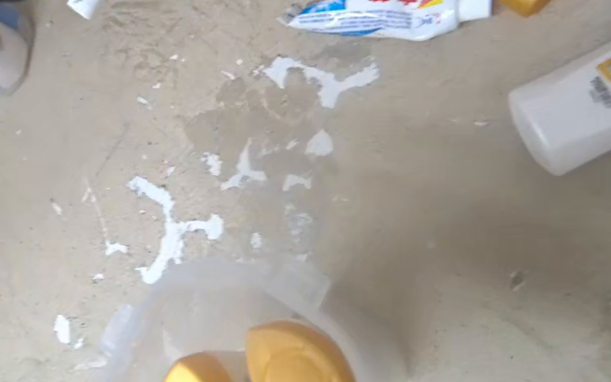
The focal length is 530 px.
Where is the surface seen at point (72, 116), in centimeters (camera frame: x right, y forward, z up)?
(-16.0, 34.3, 4.7)

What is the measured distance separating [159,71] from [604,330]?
0.264 metres

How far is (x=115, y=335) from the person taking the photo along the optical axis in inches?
11.93

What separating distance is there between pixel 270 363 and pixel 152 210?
18.3 cm

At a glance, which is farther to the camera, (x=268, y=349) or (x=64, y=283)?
(x=64, y=283)

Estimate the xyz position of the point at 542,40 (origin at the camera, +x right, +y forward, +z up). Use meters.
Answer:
(0.108, 0.276, 0.065)

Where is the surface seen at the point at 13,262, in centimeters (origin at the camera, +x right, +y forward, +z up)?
(-19.9, 33.3, -4.6)

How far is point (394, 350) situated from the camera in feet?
0.867

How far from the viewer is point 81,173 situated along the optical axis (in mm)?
332

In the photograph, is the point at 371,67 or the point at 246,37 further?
the point at 246,37

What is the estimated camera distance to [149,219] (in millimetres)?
312

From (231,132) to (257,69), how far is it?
0.037m

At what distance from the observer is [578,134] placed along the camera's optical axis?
0.782 feet

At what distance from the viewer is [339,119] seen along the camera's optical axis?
293mm

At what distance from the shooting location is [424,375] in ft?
0.850

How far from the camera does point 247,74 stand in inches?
12.31

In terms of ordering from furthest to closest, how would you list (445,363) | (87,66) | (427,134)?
(87,66) > (427,134) > (445,363)

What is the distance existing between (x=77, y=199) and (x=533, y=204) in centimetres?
25.8

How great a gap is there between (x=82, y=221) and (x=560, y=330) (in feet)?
0.867

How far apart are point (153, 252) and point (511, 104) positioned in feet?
0.654

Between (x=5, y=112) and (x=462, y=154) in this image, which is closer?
(x=462, y=154)

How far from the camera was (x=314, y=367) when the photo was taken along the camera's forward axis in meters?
0.150

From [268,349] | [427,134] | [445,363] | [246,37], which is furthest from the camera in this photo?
[246,37]
